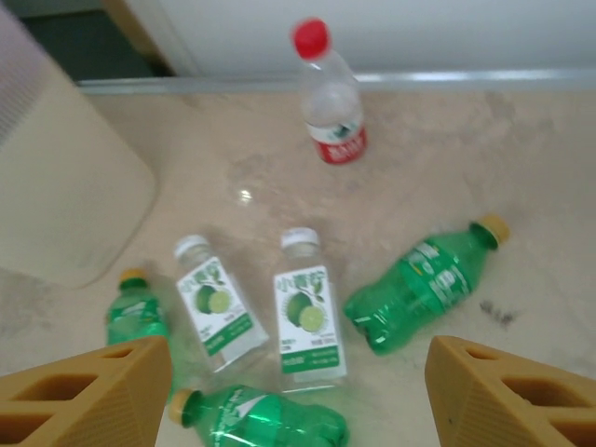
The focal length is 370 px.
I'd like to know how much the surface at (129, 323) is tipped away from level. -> 16 deg
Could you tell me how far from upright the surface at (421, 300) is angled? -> 53 deg
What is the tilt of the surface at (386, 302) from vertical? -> 76 deg
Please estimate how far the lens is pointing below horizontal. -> 57 deg
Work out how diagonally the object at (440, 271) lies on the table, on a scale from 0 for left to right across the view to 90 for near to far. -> 31 deg
